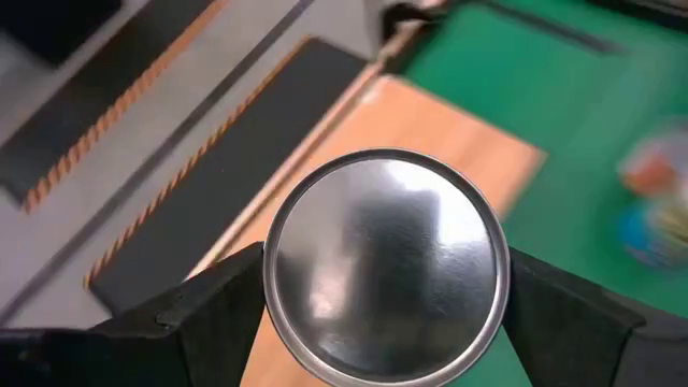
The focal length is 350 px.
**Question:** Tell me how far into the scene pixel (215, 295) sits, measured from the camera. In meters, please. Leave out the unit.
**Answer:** 0.071

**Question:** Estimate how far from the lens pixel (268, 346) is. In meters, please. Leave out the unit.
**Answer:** 0.316

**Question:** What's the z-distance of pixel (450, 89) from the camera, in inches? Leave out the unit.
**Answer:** 17.2

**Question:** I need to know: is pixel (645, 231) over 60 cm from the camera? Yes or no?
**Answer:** No

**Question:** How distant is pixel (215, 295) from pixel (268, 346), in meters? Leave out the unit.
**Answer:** 0.275

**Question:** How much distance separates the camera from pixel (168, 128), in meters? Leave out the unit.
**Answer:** 1.601

